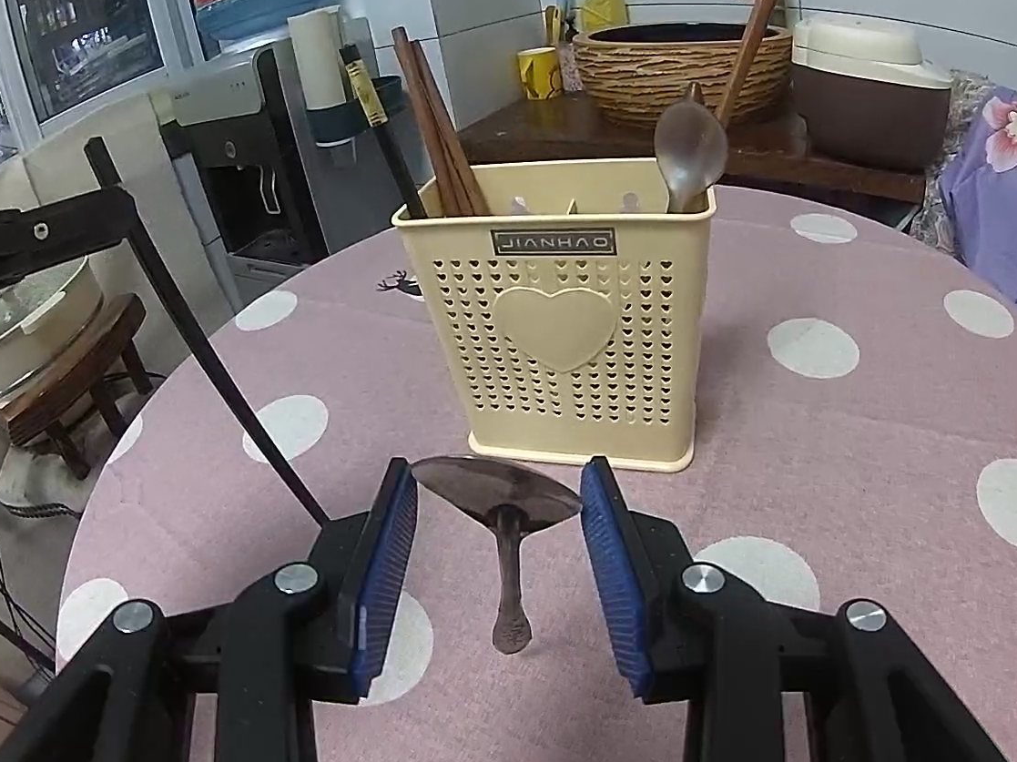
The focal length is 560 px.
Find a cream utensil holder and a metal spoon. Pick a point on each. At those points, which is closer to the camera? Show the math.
Cream utensil holder: at (553, 327), depth ≈ 25.7 cm
Metal spoon: at (503, 518), depth ≈ 13.1 cm
Depths: 13.1 < 25.7
Answer: metal spoon
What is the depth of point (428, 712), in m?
0.204
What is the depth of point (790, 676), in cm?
6.0
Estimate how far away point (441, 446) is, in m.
0.343
